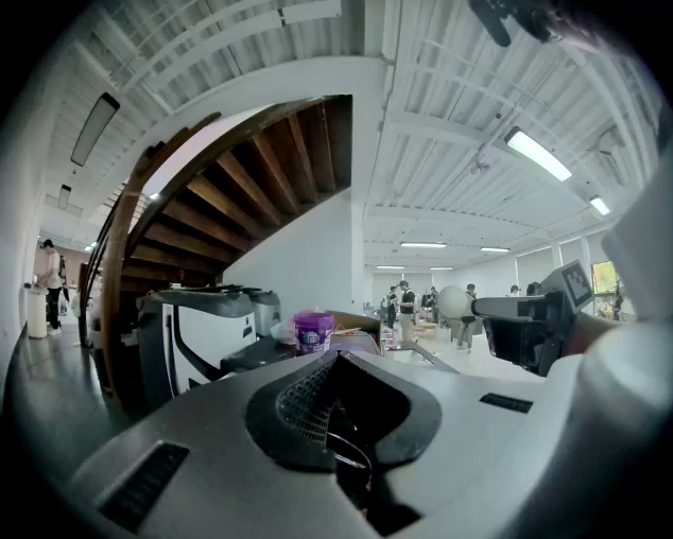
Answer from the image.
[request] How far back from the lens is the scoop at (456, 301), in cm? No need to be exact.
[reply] 19 centimeters
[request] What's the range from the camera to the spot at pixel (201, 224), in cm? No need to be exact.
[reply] 116 centimeters
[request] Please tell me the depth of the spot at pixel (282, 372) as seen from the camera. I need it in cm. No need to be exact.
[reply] 7 centimeters
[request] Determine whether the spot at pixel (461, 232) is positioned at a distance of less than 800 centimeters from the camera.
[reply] yes
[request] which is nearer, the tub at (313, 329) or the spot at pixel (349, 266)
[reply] the tub at (313, 329)
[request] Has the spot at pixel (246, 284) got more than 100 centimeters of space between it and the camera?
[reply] yes
